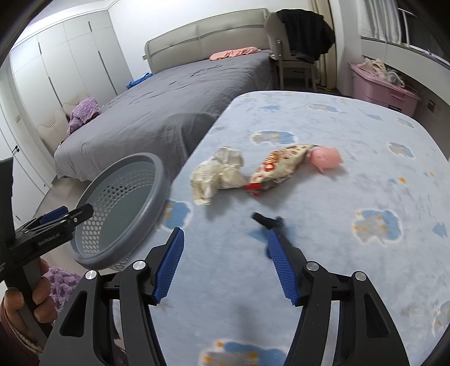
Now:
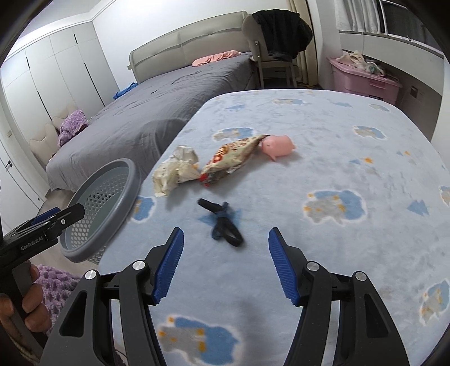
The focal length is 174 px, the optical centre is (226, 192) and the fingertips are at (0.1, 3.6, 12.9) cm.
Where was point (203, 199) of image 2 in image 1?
[256, 212]
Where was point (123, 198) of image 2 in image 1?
[151, 201]
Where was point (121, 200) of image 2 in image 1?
[149, 203]
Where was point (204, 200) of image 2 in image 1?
[258, 214]
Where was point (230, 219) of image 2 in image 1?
[285, 236]
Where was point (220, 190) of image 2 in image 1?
[270, 201]
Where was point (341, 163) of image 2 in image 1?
[381, 182]
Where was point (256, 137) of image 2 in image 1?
[306, 147]
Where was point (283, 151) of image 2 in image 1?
[332, 164]
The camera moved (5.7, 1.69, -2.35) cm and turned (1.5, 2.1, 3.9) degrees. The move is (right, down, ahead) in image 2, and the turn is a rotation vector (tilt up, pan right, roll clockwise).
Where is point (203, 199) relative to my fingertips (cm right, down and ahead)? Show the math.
In image 1: (256, 212)
Lens distortion: small
Without the rotation = (256, 212) rotated by (-1.5, -2.1, -3.9) degrees = (251, 215)
Disparity in x = 251 − 203 = 48 px
Pixels from centre = 251 − 226 = 25 px
Depth = (focal length × move right − pixels from centre × move ahead) / disparity = (174 × 5.7 − 25 × (-2.35)) / 48 = (991.8 − (-58.75)) / 48 = 1050.55 / 48 = 21.9 cm
Right of the camera = (x − centre x) × depth / focal length = (203 − 226) × 21.9 / 174 = -2.9 cm
Down from the camera = (y − centre y) × depth / focal length = (199 − 192) × 21.9 / 174 = 0.9 cm
Offset = (right, down, depth) − fingertips = (-2.9, 0.9, 21.9) − (0.1, 3.6, 12.9) = (-3.0, -2.7, 9.0) cm
Would closing now pinch that exact spot? no
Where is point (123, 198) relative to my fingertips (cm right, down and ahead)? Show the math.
In image 1: (151, 201)
Lens distortion: too large to triangulate
Estimated depth ≈ 25.1 cm
Right of the camera ≈ -17.1 cm
Down from the camera ≈ 1.1 cm
Offset = (right, down, depth) − fingertips = (-17.1, 1.1, 25.1) − (0.1, 3.6, 12.9) = (-17.2, -2.5, 12.2) cm
Would closing now pinch that exact spot? no
